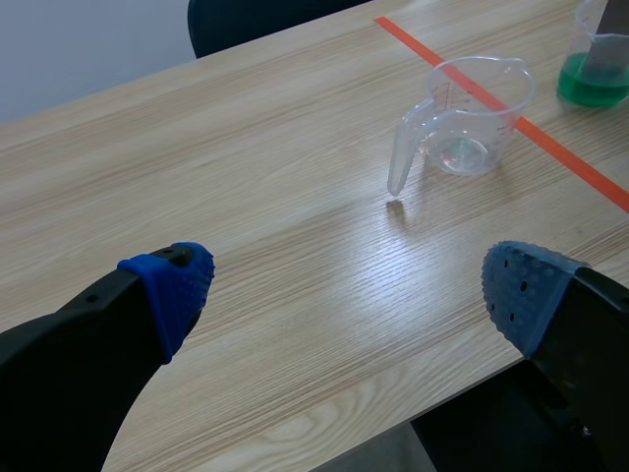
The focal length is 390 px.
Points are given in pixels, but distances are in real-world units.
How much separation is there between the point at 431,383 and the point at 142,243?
29.8cm

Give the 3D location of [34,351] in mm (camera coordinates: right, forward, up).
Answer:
(-46, 62, -18)

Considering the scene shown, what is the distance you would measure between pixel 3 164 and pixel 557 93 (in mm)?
693

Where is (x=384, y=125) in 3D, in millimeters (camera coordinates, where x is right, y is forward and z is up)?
(79, 452, 139)

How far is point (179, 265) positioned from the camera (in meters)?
0.10

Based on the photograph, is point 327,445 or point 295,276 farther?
point 295,276

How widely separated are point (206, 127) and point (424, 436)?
48.0 cm

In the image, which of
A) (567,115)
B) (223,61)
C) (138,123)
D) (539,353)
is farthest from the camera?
(223,61)

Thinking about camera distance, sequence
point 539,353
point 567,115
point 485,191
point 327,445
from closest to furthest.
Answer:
point 539,353, point 327,445, point 485,191, point 567,115

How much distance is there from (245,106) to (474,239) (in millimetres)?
336

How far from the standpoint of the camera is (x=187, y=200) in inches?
16.39

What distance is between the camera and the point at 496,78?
36.6 centimetres

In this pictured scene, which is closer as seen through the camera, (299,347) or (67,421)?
(67,421)

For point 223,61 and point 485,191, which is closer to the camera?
point 485,191

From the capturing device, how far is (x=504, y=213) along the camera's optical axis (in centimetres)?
35.8

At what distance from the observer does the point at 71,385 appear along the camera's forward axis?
70 mm

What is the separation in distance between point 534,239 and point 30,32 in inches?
30.73

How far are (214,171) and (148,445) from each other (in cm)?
28.1

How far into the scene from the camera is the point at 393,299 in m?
0.32

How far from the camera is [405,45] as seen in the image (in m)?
0.55

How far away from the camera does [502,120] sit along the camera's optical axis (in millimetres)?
321

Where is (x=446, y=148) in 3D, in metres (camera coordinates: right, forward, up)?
(0.125, 0.371, 0.092)

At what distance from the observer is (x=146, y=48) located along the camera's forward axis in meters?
0.86
